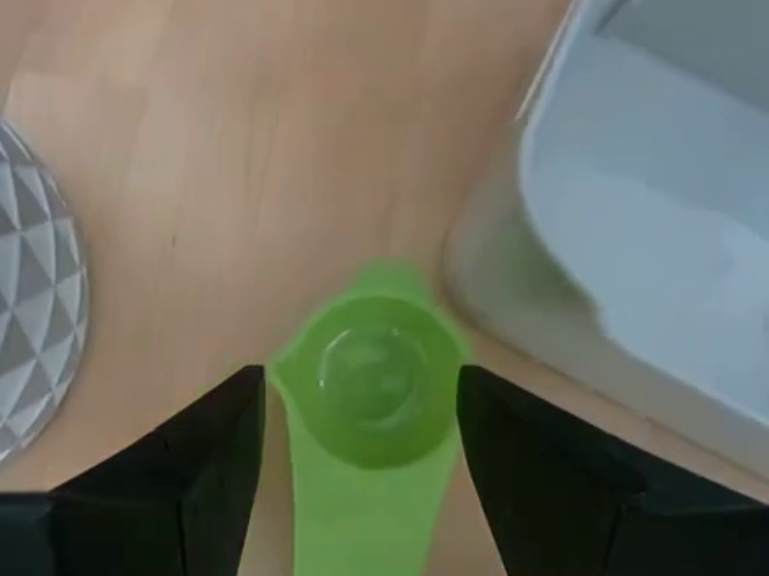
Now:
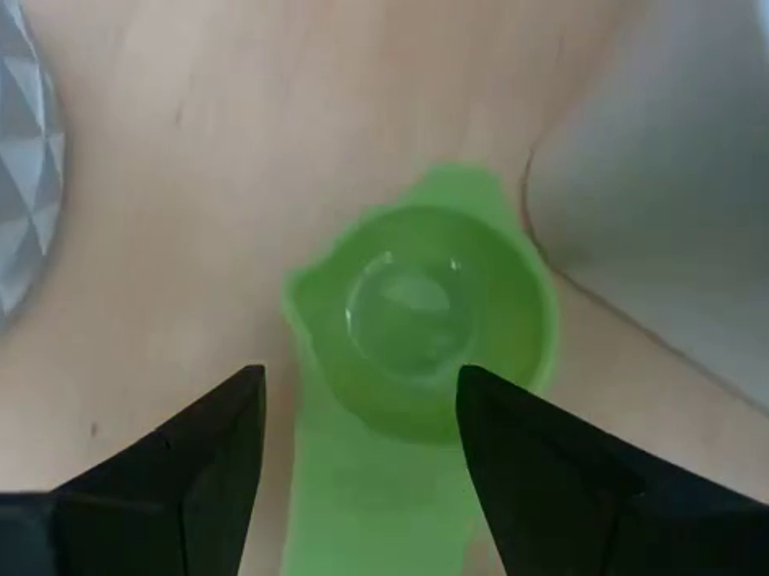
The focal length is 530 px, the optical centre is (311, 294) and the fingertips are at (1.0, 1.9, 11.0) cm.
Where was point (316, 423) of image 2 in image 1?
[309, 468]
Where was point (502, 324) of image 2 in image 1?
[436, 375]
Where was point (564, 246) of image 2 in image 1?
[474, 312]
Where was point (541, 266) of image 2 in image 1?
[461, 328]
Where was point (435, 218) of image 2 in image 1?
[375, 302]
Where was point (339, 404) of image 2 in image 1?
[324, 450]
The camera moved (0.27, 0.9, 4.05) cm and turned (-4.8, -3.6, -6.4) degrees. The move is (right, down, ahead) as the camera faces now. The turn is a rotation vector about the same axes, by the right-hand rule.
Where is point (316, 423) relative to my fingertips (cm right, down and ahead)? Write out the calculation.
In image 1: (309, 468)
Lens distortion: small
Without the rotation = (309, 468) rotated by (4.8, 3.6, 6.4) degrees = (325, 421)
Shift in x = 325 - 316 = 9 px, too small to triangulate
Estimated depth ~ 12.7 cm
Right of the camera = (x - centre x) * depth / focal length = (316 - 311) * 12.7 / 530 = 0.1 cm
Down from the camera = (y - centre y) * depth / focal length = (423 - 294) * 12.7 / 530 = 3.1 cm
Offset = (right, down, depth) - fingertips = (0.1, 3.1, 12.7) - (1.0, 1.9, 11.0) = (-0.9, 1.2, 1.7) cm
Would the fingertips close on that exact spot? maybe
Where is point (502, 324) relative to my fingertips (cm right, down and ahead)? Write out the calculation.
In image 1: (436, 375)
Lens distortion: small
Without the rotation = (436, 375) rotated by (4.8, 3.6, 6.4) degrees = (463, 346)
Shift in x = 463 - 502 = -39 px
Pixels from centre = 463 - 311 = 152 px
Depth = (focal length * move right - pixels from centre * move ahead) / shift = (530 * 0.27 - 152 * 4.05) / (-39) = (143.1 - 615.6) / (-39) = -472.5 / (-39) = 12.1 cm
Right of the camera = (x - centre x) * depth / focal length = (502 - 311) * 12.1 / 530 = 4.4 cm
Down from the camera = (y - centre y) * depth / focal length = (324 - 294) * 12.1 / 530 = 0.7 cm
Offset = (right, down, depth) - fingertips = (4.4, 0.7, 12.1) - (1.0, 1.9, 11.0) = (3.4, -1.2, 1.1) cm
Would the fingertips close on that exact spot? no
